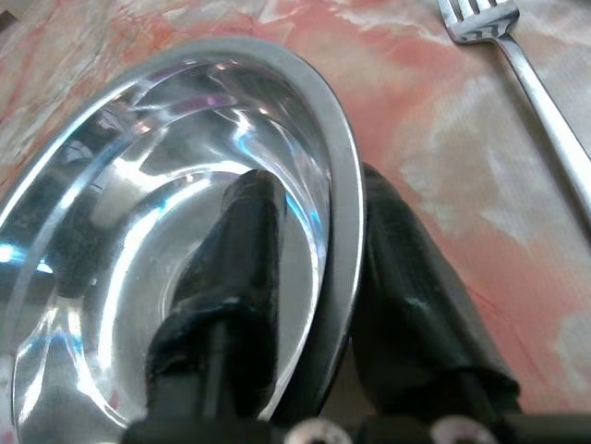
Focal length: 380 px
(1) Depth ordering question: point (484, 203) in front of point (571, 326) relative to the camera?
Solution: No
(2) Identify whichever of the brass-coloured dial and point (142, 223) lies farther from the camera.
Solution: There isn't a brass-coloured dial in this view.
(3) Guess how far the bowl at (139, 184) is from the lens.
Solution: 16.4 centimeters
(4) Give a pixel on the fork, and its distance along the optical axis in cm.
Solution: (517, 56), 12.3 centimeters
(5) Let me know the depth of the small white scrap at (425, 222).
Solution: There isn't a small white scrap in this view.
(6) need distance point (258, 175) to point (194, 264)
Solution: 2.6 centimeters
